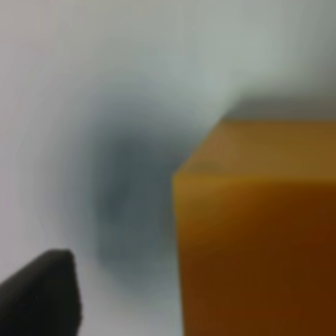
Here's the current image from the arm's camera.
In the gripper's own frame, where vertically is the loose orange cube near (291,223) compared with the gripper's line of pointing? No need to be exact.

Up by 0.03 m

